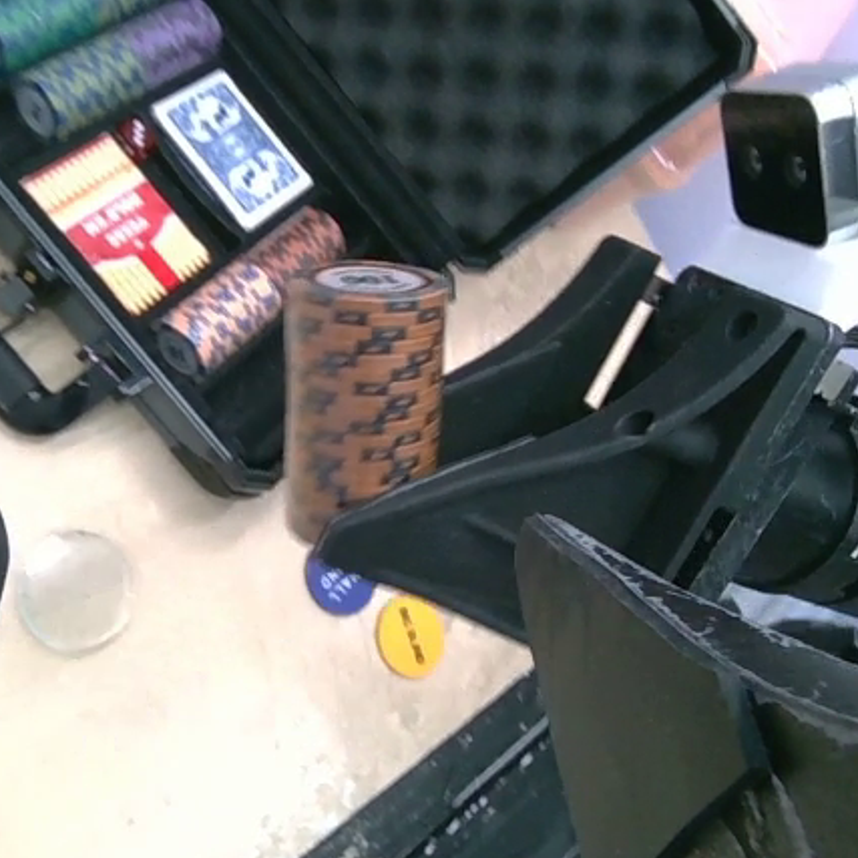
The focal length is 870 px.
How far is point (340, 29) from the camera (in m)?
0.553
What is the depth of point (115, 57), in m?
0.487
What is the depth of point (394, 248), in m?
0.563
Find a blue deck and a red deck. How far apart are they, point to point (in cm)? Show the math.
Blue deck: pixel (234, 151), depth ≈ 53.8 cm
Red deck: pixel (113, 222), depth ≈ 47.6 cm
Difference in the image plane ≈ 8.3 cm
Depth difference = 53.8 - 47.6 = 6.2 cm
Straight-line distance = √(difference in the image plane² + depth difference²) = √(8.3² + 6.2²) = 10.4 cm
